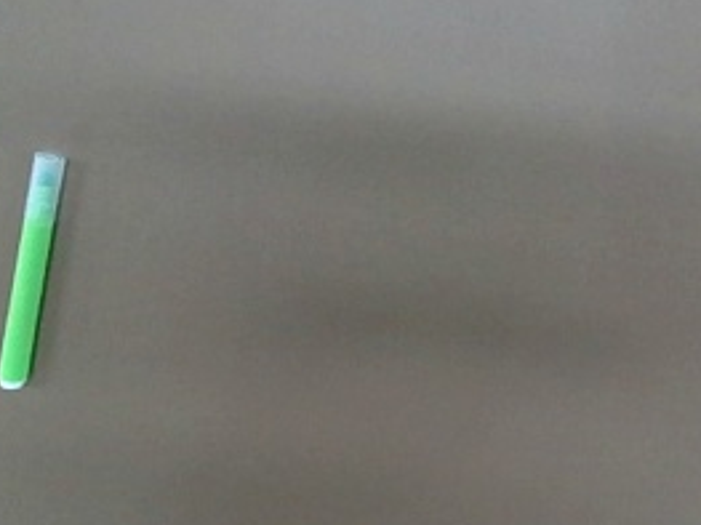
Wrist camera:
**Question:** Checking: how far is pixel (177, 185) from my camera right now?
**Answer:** 543 mm from the camera.

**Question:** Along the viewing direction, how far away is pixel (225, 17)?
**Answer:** Around 516 mm.

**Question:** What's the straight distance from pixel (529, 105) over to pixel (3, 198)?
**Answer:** Somewhere around 278 mm.

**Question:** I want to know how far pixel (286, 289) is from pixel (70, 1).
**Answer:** approx 182 mm

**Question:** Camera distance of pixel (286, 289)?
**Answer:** It's roughly 552 mm from the lens.

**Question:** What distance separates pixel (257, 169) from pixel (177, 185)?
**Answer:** Roughly 43 mm in a straight line.

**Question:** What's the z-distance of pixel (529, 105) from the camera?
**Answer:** The depth is 509 mm.

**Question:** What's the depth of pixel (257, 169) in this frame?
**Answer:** Approximately 536 mm.

